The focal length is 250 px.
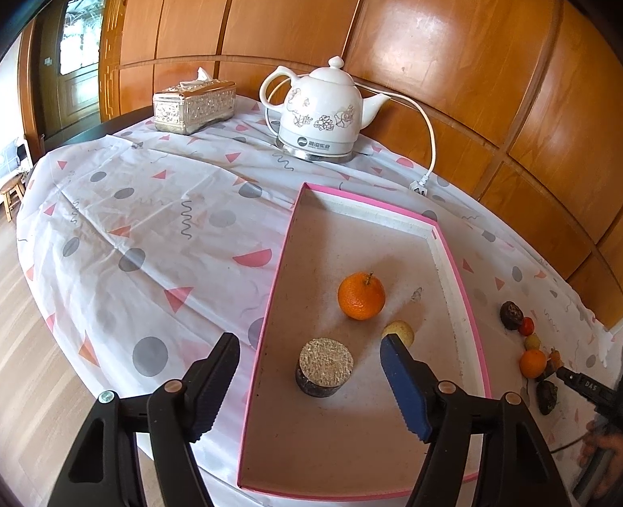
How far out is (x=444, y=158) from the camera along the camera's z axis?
44.9 cm

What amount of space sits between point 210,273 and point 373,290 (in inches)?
5.49

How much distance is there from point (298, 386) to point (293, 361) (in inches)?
0.75

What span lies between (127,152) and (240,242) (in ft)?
1.13

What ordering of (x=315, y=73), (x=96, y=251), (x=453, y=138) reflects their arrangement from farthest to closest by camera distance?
(x=453, y=138), (x=315, y=73), (x=96, y=251)

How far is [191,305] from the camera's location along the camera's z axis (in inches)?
7.05

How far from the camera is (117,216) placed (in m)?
0.23

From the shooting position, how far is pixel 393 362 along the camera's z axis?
0.301 feet

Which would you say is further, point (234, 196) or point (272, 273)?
point (234, 196)

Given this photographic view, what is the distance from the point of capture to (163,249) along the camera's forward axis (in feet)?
0.69

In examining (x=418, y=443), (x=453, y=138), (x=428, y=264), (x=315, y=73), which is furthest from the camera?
(x=453, y=138)

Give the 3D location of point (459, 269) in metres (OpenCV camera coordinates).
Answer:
(0.206, 0.019, 0.300)

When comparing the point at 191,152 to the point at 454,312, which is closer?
the point at 454,312

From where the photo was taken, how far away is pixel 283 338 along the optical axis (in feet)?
0.58

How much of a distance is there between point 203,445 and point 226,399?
3.8 cm

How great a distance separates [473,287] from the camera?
0.28m

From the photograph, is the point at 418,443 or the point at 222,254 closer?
the point at 418,443

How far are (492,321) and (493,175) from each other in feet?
1.12

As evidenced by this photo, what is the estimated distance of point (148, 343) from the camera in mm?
147

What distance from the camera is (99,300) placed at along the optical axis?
15.5cm

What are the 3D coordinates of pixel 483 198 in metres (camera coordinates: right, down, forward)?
(0.383, -0.129, 0.447)

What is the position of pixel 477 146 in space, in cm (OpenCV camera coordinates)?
(34.5, -22.9, 39.7)

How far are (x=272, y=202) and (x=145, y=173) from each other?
0.21 m
